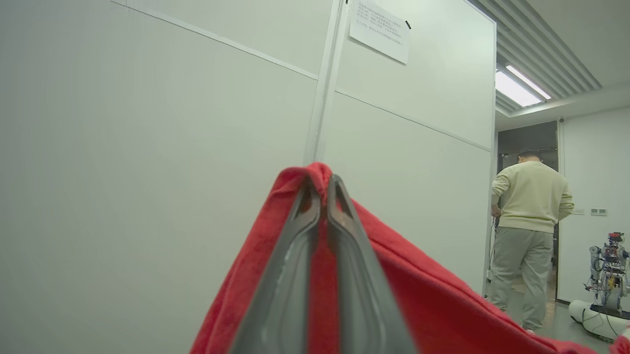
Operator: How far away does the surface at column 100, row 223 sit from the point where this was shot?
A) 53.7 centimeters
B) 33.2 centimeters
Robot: A
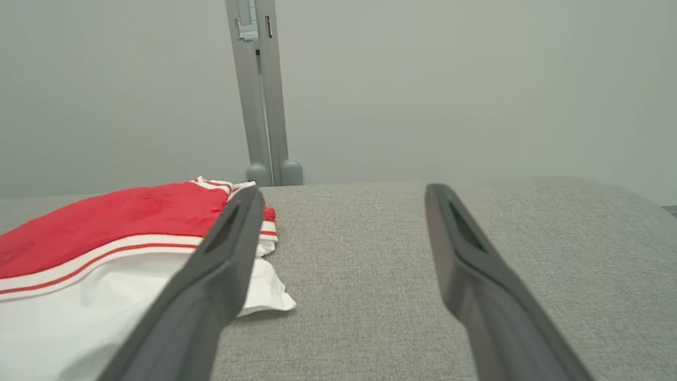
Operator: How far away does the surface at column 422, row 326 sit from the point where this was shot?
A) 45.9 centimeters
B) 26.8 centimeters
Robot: B
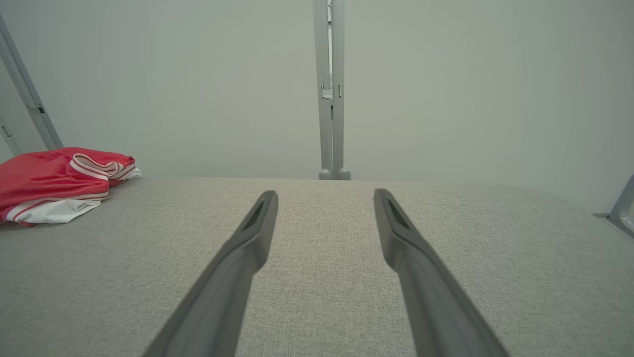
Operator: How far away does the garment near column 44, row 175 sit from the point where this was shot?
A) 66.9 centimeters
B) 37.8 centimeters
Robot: B
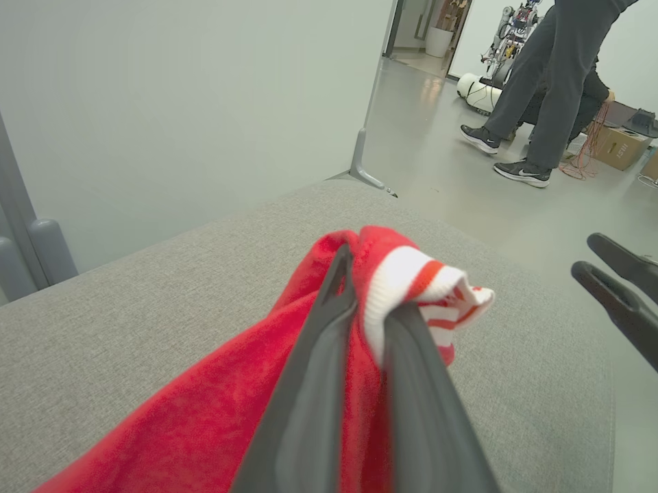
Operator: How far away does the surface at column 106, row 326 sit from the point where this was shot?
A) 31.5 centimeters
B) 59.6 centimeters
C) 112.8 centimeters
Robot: A
